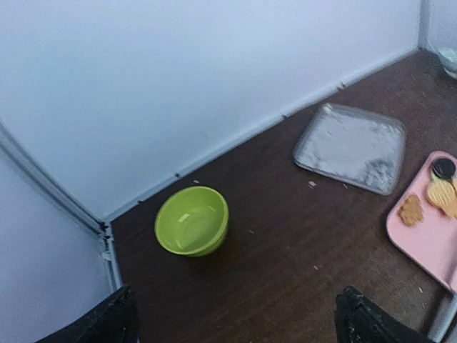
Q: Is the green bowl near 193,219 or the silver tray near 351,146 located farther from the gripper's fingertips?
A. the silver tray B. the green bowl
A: A
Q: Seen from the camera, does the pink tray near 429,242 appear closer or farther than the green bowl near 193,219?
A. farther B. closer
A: B
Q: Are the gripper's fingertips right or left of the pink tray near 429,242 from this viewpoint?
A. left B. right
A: A
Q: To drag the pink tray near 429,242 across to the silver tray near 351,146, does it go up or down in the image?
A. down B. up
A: B
